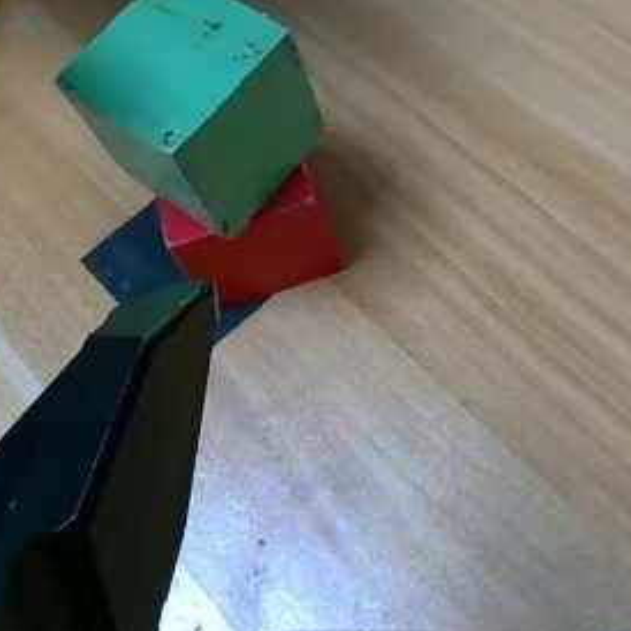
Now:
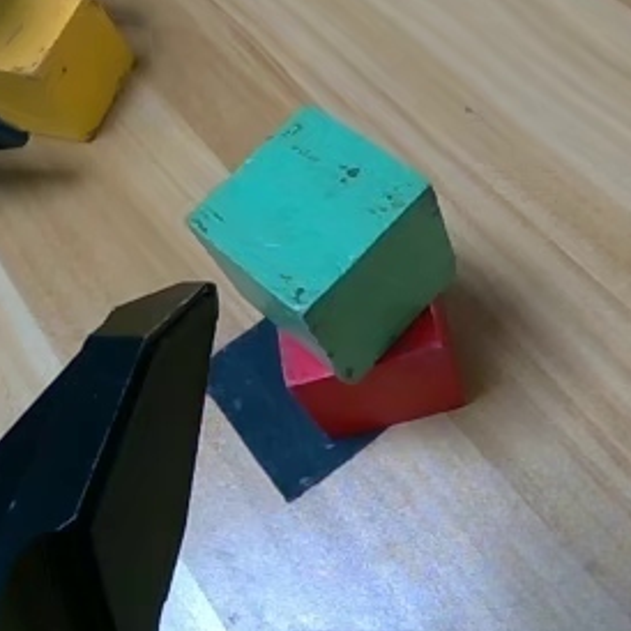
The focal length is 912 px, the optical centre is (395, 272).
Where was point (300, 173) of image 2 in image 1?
[165, 32]
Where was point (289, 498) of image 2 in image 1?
hidden
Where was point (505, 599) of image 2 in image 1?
[387, 439]
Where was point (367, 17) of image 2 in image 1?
out of view
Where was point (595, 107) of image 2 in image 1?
out of view
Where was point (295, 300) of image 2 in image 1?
[164, 145]
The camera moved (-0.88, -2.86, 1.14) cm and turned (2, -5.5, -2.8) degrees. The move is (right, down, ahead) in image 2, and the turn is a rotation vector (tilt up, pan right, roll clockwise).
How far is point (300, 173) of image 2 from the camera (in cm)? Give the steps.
Match in image 1: (165, 32)
Lens distortion: small
Without the rotation = (165, 32) rotated by (-2, 5.5, 2.8) degrees = (269, 61)
Disparity in y = 61 - 173 = -112 px
Pixels from centre = 61 - 272 = -211 px
Depth = (focal length * move down - pixels from centre * move ahead) / disparity = (912 * (-2.86) - (-211) * 1.14) / (-112) = (-2608.32 - (-240.54)) / (-112) = -2367.78 / (-112) = 21.1 cm
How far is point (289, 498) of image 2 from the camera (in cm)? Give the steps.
Match in image 1: hidden, so can't triangulate
Depth: about 25.1 cm
